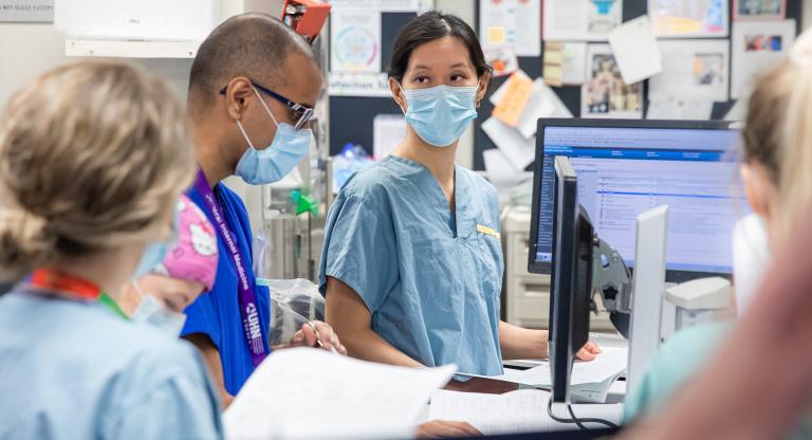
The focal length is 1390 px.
Euclidean distance the lanyard at (241, 274) to the light blue face mask at (274, 152) (centimetres): 21
point (235, 349) distance to camera (centimetres): 216
range the computer monitor at (569, 279) to the paper document at (511, 410) (centimetres): 30
the second computer monitor at (645, 185) z distance from camera (centimetres): 241
the light blue face mask at (274, 152) camera depth (centimetres): 228
closer to camera (point (653, 133) vs the computer monitor at (569, 279)): computer monitor at (569, 279)
